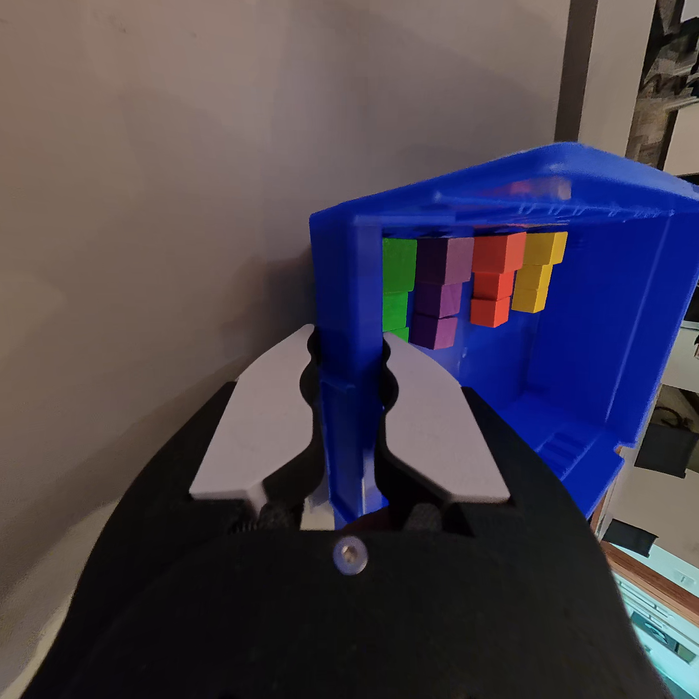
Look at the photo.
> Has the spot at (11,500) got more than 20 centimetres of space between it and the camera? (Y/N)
N.
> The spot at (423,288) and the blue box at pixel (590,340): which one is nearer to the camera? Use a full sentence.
Of the spot at (423,288) and the blue box at pixel (590,340), the camera is closer to the spot at (423,288).
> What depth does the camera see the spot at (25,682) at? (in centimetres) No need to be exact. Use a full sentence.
The spot at (25,682) has a depth from the camera of 12 centimetres.
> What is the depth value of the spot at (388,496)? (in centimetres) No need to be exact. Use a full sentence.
The z-distance from the camera to the spot at (388,496) is 8 centimetres.
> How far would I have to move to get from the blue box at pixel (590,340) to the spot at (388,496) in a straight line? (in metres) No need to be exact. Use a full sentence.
Taking depth into account, the blue box at pixel (590,340) and the spot at (388,496) are 0.29 metres apart.
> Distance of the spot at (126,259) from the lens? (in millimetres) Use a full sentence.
The distance between the lens and the spot at (126,259) is 101 millimetres.
